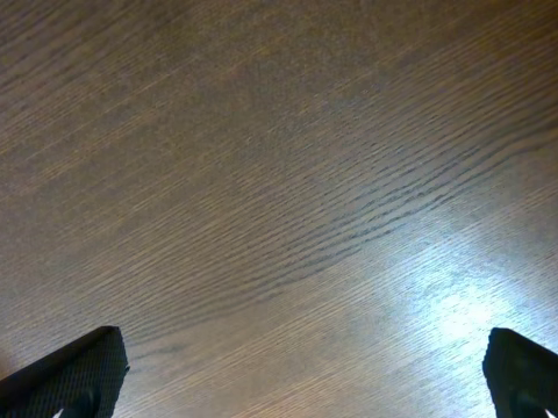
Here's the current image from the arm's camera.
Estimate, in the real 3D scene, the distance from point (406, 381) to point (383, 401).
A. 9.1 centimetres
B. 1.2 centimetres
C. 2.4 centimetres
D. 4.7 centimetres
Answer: C
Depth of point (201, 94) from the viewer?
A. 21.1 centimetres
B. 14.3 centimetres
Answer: A
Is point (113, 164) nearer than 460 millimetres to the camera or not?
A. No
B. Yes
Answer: B
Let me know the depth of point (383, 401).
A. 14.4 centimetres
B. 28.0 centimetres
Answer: B
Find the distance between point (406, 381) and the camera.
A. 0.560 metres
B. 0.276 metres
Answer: B
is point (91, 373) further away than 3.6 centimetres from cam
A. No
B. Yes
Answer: B
